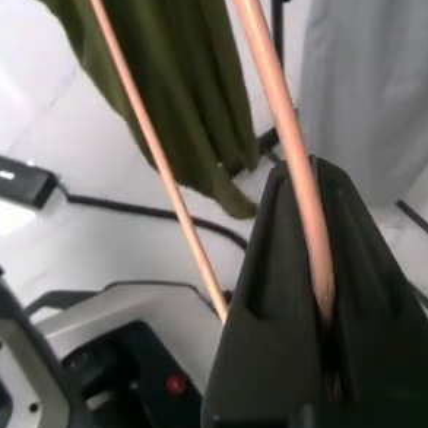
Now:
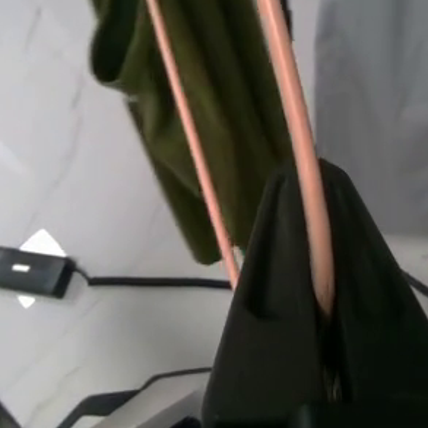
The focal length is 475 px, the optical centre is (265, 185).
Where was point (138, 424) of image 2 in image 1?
[90, 320]
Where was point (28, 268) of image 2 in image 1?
[13, 176]
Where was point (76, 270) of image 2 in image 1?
[58, 186]
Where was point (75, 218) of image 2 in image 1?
[64, 138]
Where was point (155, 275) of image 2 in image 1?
[131, 202]
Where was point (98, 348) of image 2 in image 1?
[67, 258]
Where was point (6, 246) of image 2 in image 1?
out of view
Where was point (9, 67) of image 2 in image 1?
out of view
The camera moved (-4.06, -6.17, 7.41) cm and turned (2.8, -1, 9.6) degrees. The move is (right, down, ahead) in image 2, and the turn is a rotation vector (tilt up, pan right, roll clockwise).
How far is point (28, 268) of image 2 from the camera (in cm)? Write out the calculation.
In image 1: (13, 176)
Lens distortion: small
Corrected for the turn = (13, 176) rotated by (-2.8, 1, -9.6) degrees = (27, 240)
Shift in y = 240 - 268 = -28 px
Pixels from centre = 240 - 185 = 55 px
Depth = (focal length * move down - pixels from centre * move ahead) / shift = (475 * (-6.17) - 55 * 7.41) / (-28) = (-2930.75 - 407.55) / (-28) = -3338.3 / (-28) = 119.2 cm
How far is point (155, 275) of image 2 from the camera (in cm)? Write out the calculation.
In image 1: (131, 202)
Lens distortion: small
Corrected for the turn = (131, 202) rotated by (-2.8, 1, -9.6) degrees = (146, 246)
Shift in y = 246 - 275 = -29 px
Pixels from centre = 246 - 185 = 61 px
Depth = (focal length * move down - pixels from centre * move ahead) / shift = (475 * (-6.17) - 61 * 7.41) / (-29) = (-2930.75 - 452.01) / (-29) = -3382.76 / (-29) = 116.6 cm
